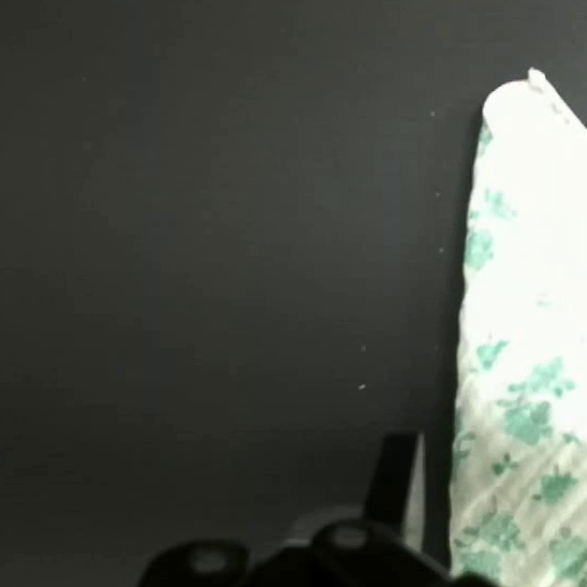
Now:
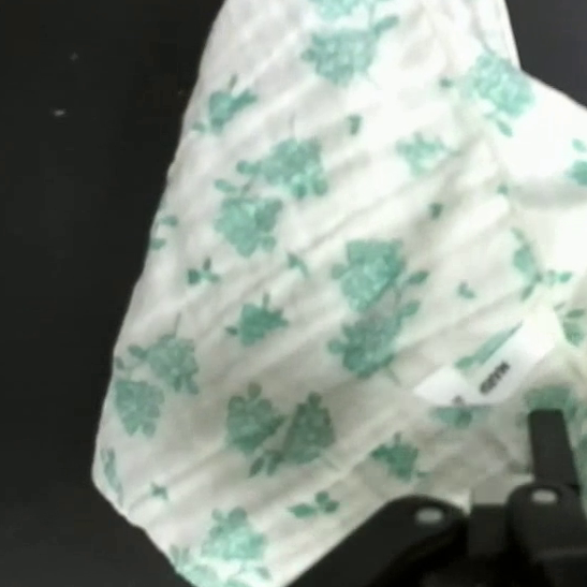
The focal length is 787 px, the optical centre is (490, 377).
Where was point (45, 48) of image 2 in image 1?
[347, 350]
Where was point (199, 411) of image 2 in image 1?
[529, 559]
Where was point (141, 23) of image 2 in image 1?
[404, 313]
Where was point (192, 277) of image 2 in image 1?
[497, 468]
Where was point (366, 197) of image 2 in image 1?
out of view
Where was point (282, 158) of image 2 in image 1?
[539, 374]
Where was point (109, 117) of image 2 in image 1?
[397, 379]
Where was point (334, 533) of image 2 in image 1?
out of view
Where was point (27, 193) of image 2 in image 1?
[354, 447]
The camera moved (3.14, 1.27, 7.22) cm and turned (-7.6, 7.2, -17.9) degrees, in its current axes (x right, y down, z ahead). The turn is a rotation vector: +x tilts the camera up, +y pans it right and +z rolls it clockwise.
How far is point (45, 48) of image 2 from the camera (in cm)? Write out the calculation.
In image 1: (347, 350)
Lens distortion: small
Without the rotation = (347, 350) rotated by (7.6, -7.2, 17.9) degrees = (273, 183)
Disparity in x = 273 - 45 = 228 px
Pixels from centre = 273 - 490 = -217 px
Depth = (focal length · move right - pixels from centre · move ahead) / disparity = (787 · 3.14 - (-217) · 7.22) / 228 = (2471.18 - (-1566.74)) / 228 = 4037.92 / 228 = 17.7 cm
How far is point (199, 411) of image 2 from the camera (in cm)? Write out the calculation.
In image 1: (529, 559)
Lens distortion: small
Without the rotation = (529, 559) rotated by (7.6, -7.2, 17.9) degrees = (391, 442)
Disparity in x = 391 - 199 = 192 px
Pixels from centre = 391 - 490 = -99 px
Depth = (focal length · move right - pixels from centre · move ahead) / disparity = (787 · 3.14 - (-99) · 7.22) / 192 = (2471.18 - (-714.78)) / 192 = 3185.96 / 192 = 16.6 cm
